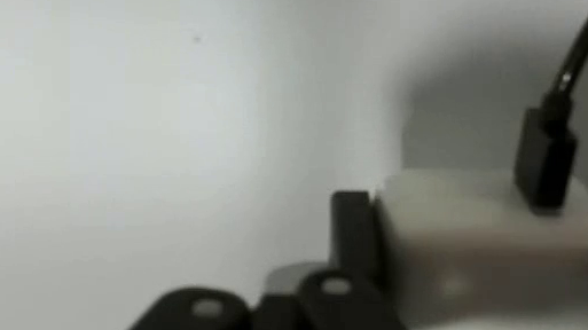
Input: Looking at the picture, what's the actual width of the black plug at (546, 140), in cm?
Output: Roughly 1.1 centimetres.
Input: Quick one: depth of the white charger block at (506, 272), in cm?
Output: It's 14.3 centimetres away.
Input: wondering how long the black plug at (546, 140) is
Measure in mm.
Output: About 22 millimetres.
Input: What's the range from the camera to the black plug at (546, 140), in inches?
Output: Its depth is about 5.9 inches.
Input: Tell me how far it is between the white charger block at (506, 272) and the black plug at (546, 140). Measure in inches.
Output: Approximately 1.0 inches.
